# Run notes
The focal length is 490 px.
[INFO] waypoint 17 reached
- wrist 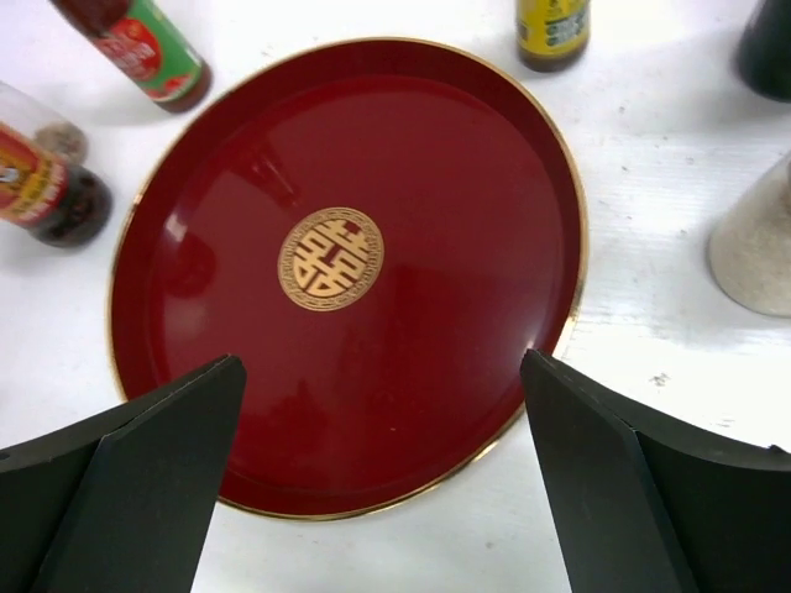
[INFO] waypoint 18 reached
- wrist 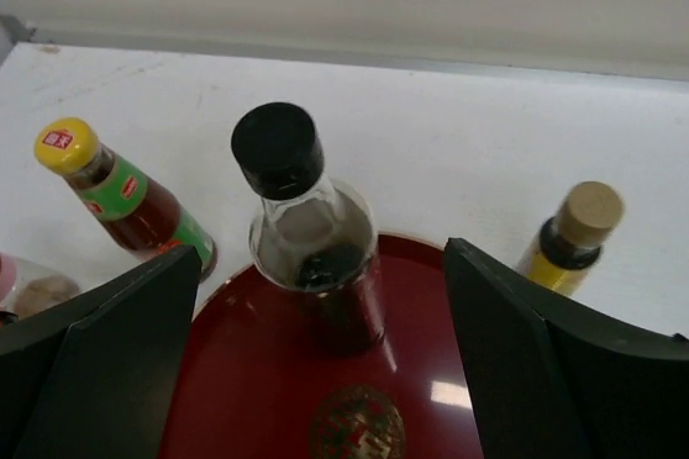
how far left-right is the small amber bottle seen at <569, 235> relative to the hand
13cm right
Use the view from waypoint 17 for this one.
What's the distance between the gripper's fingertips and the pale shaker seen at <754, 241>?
about 17cm
